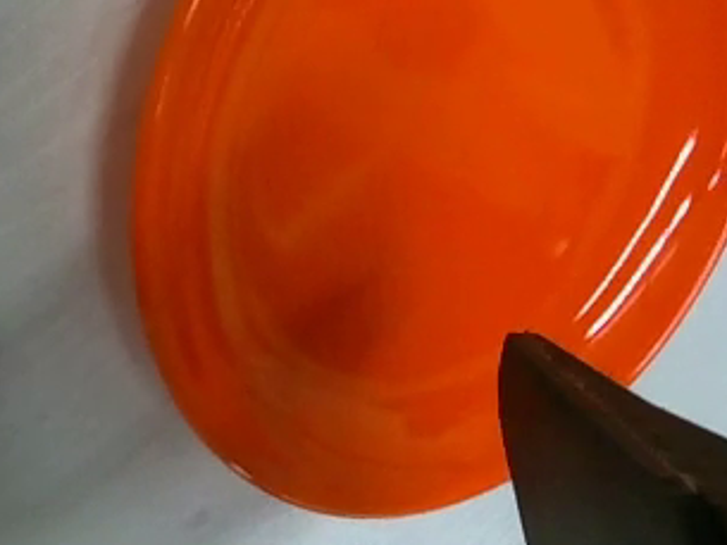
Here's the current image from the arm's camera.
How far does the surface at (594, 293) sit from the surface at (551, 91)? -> 5.4 cm.
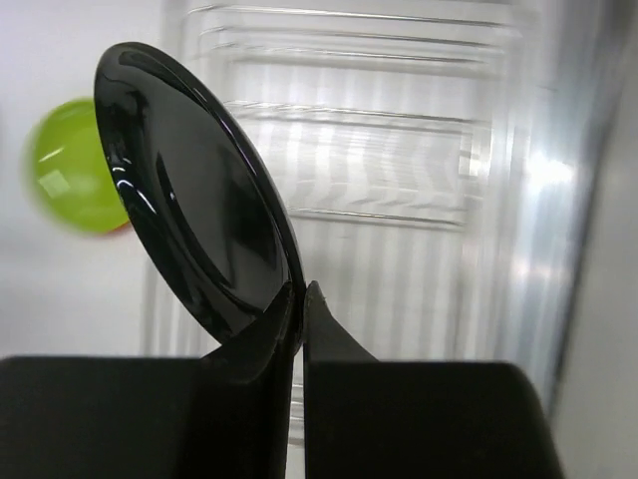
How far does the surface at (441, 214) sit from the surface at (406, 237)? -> 4.6 cm.
